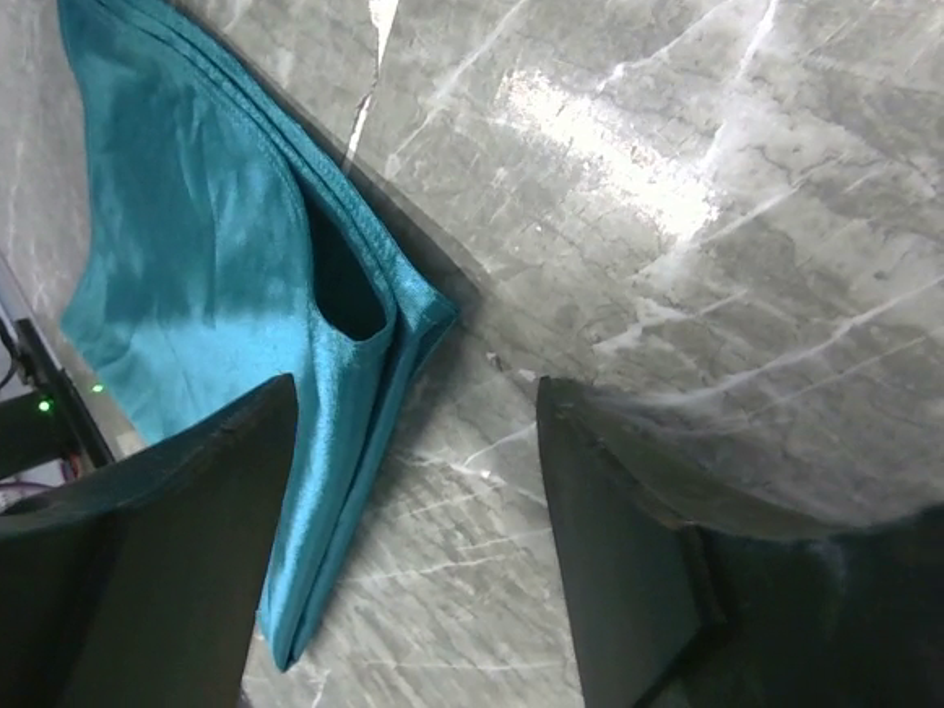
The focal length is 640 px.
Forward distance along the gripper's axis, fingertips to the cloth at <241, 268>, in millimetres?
84
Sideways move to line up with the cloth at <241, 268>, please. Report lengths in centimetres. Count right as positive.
-6.8
